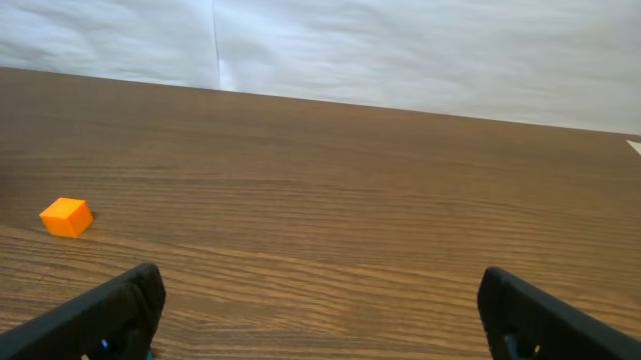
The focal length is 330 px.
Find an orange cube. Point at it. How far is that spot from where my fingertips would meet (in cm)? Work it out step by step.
Where the fingertips would meet: pixel (320, 284), depth ≈ 9.9 cm
Orange cube: pixel (67, 218), depth ≈ 30.1 cm
Forward = object depth - fingertip depth = 30.1 - 9.9 = 20.2 cm
Right of the fingertips ≈ -23.3 cm
Down from the fingertips ≈ 0.2 cm
Straight-line distance = √(forward² + right² + down²) = √(20.2² + (-23.3)² + 0.2²) = 30.8 cm
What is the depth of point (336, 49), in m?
0.569
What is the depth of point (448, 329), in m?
0.265
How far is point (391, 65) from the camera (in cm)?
57.8
